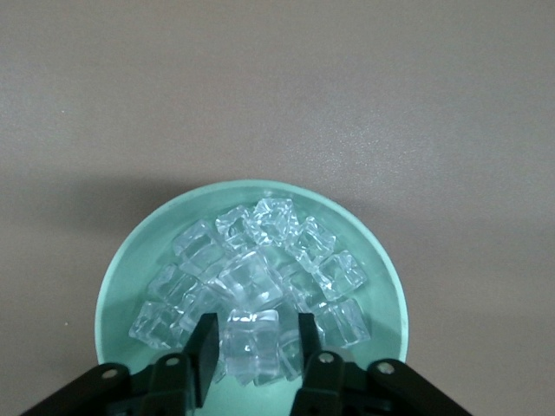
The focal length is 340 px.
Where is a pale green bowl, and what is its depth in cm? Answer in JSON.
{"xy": [145, 250], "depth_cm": 15.6}
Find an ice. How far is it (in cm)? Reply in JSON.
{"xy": [338, 275], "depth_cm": 16.6}
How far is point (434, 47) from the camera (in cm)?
18.3
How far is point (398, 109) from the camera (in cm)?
18.6
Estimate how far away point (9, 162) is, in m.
0.19
